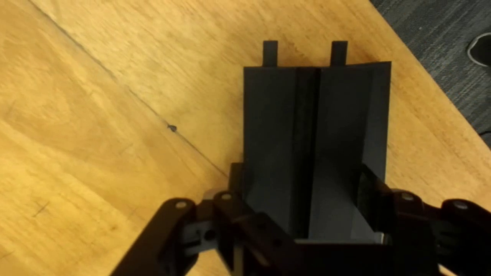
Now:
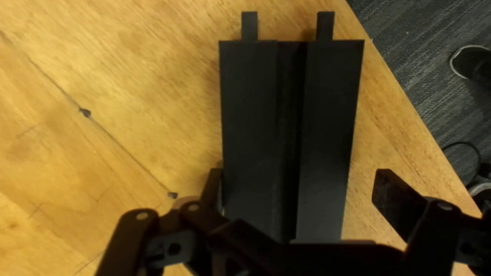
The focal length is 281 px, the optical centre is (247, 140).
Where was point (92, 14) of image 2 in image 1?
[177, 49]
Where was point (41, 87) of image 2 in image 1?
[138, 111]
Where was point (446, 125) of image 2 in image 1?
[471, 115]
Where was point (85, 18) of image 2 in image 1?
[172, 53]
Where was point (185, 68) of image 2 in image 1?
hidden
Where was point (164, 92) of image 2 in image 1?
[235, 106]
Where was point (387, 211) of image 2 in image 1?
on the gripper
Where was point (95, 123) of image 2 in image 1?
[180, 136]
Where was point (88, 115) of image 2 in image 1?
[174, 130]
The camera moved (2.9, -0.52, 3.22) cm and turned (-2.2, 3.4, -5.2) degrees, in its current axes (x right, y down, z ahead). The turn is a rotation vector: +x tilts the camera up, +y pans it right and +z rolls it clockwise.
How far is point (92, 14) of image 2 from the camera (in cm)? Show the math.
In image 1: (177, 49)
Lens distortion: small
Without the rotation = (177, 49) rotated by (2.2, -3.4, 5.2) degrees = (167, 28)
Parallax in x = 167 − 92 = 75 px
Pixels from centre = 167 − 247 = -80 px
Depth = (focal length × move right − pixels from centre × move ahead) ÷ parallax = (281 × 2.9 − (-80) × 3.22) ÷ 75 = (814.9 − (-257.6)) ÷ 75 = 1072.5 ÷ 75 = 14.3 cm
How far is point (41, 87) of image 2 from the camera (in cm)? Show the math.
In image 1: (138, 111)
Lens distortion: small
Without the rotation = (138, 111) rotated by (2.2, -3.4, 5.2) degrees = (121, 88)
Parallax in x = 121 − 41 = 80 px
Pixels from centre = 121 − 247 = -126 px
Depth = (focal length × move right − pixels from centre × move ahead) ÷ parallax = (281 × 2.9 − (-126) × 3.22) ÷ 80 = (814.9 − (-405.72)) ÷ 80 = 1220.62 ÷ 80 = 15.3 cm
